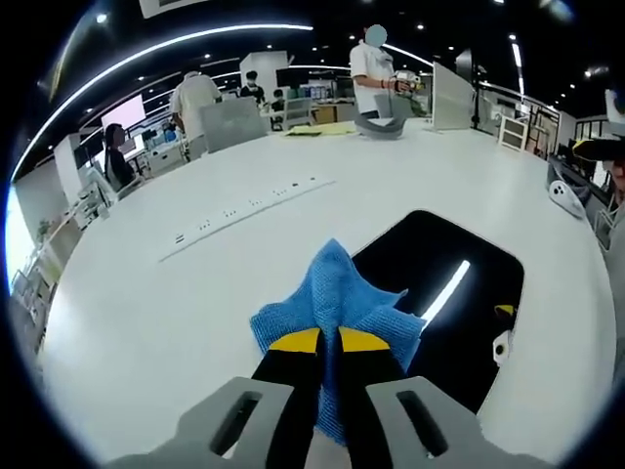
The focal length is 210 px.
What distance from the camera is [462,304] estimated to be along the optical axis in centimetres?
13.1

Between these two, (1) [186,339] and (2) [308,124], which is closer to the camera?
(1) [186,339]

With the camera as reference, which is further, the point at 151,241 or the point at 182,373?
the point at 151,241

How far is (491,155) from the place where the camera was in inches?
19.78

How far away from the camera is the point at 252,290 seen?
0.168 m

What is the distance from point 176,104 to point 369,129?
6.306ft

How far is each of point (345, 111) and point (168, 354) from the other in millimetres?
4881

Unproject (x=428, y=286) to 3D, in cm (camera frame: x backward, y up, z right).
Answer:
(-15.0, -3.9, 8.5)

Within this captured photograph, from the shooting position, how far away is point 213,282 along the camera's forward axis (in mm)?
178

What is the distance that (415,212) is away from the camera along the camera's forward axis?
9.15 inches

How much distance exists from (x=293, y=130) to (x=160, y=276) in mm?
719

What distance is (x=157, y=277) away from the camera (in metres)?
0.184

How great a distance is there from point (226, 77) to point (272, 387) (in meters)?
7.164

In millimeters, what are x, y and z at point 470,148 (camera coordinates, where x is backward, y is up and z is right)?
(-554, 331, 532)

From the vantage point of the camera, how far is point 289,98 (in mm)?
3131

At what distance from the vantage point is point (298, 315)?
0.122m

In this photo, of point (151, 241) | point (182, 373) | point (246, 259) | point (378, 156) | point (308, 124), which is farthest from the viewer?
point (308, 124)

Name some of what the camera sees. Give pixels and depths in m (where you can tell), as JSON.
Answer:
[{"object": "long white power strip", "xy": [249, 213], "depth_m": 0.270}, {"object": "white table", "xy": [146, 303]}, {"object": "yellow sheet", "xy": [322, 127]}]
